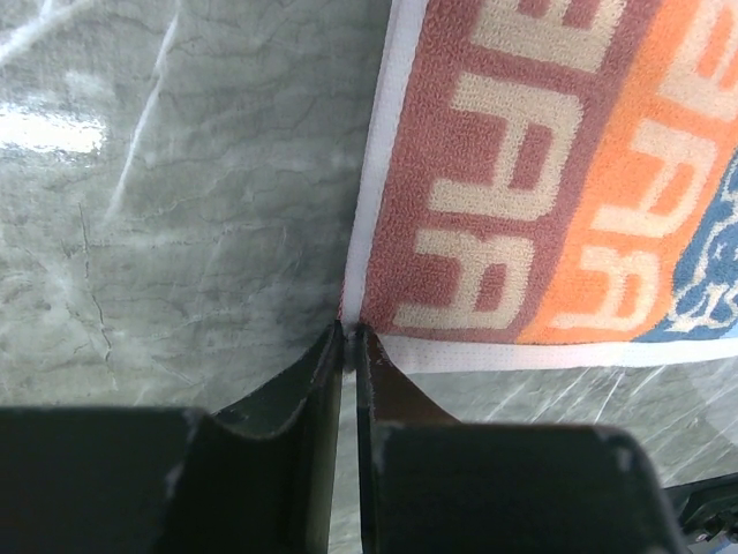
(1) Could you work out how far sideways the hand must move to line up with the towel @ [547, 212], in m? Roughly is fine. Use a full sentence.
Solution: The lateral offset of the towel @ [547, 212] from the gripper fingertips is 0.06 meters right.
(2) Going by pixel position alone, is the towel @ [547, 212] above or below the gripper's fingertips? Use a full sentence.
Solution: The towel @ [547, 212] appears above the gripper's fingertips in the image.
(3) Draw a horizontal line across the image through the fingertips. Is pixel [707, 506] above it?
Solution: Nope.
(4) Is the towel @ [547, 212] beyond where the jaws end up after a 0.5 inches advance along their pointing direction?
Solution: yep
